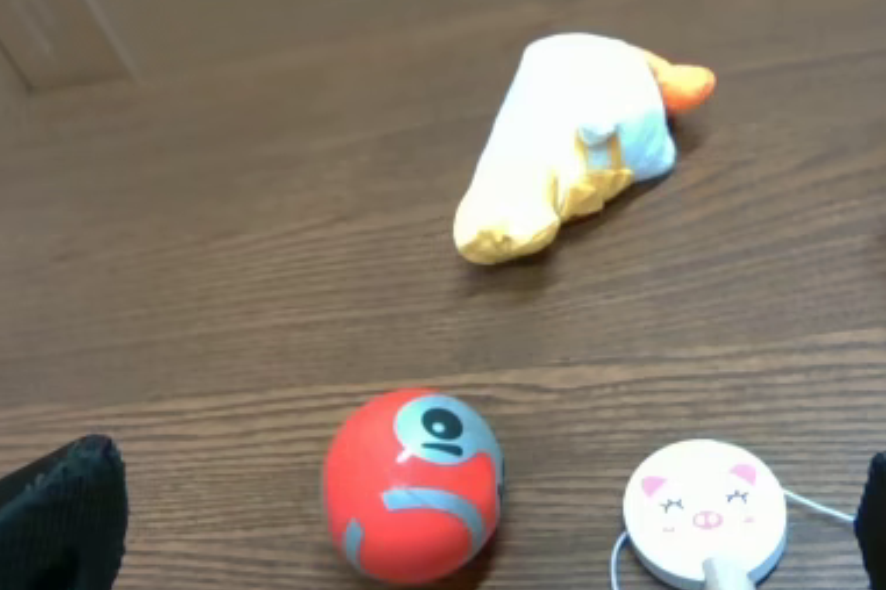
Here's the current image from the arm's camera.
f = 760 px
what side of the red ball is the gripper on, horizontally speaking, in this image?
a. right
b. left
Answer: a. right
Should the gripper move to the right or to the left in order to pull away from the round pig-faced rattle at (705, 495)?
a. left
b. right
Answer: a. left
